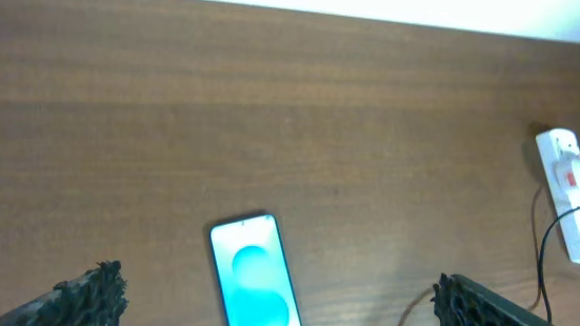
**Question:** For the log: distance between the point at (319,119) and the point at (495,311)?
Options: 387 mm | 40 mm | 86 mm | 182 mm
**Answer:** 387 mm

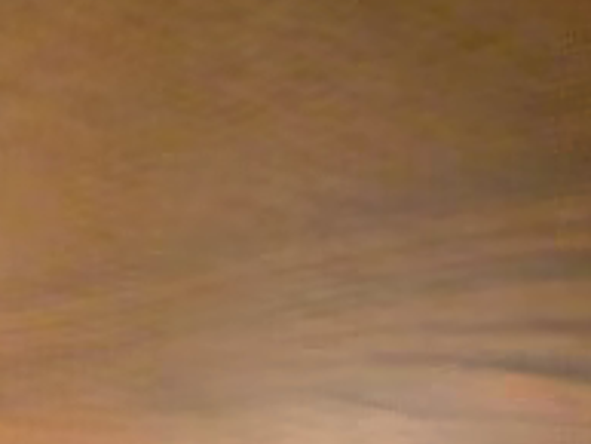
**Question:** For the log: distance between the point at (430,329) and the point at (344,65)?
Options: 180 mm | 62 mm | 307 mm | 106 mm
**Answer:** 62 mm

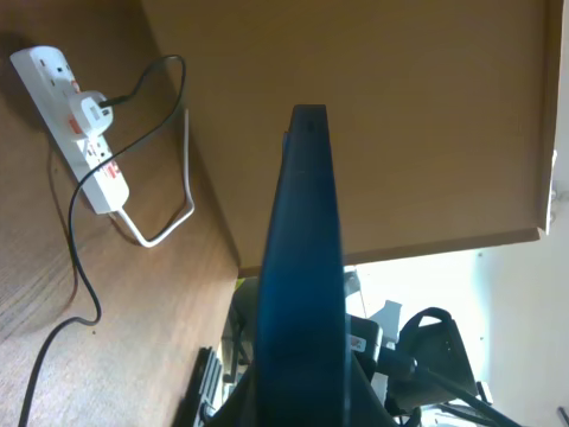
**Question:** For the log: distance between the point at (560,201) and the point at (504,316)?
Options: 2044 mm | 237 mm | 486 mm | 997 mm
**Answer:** 997 mm

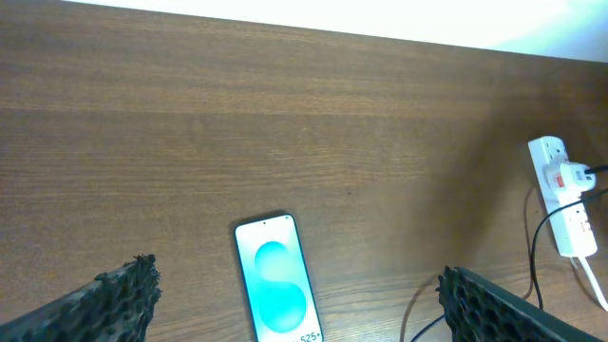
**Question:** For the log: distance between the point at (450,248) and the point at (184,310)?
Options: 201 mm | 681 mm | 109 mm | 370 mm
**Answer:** 370 mm

